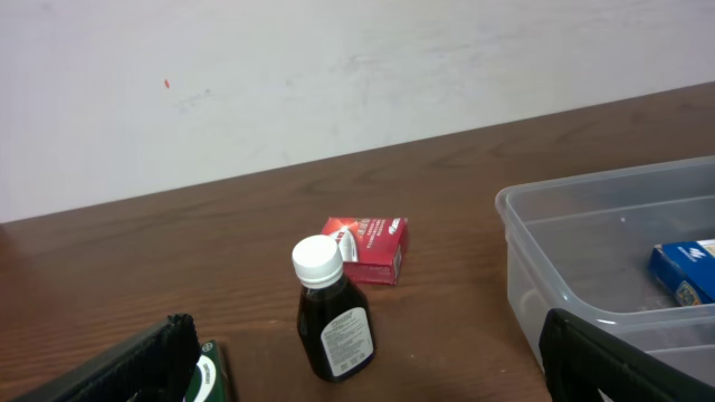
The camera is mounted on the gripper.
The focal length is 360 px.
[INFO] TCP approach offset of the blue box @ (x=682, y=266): 14.4 centimetres
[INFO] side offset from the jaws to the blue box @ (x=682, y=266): right 23.4 centimetres
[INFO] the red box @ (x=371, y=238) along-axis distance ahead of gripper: 22.8 centimetres
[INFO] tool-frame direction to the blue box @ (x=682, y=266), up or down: down
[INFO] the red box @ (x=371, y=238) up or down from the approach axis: down
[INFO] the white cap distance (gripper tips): 12.8 centimetres
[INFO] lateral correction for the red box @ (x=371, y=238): right
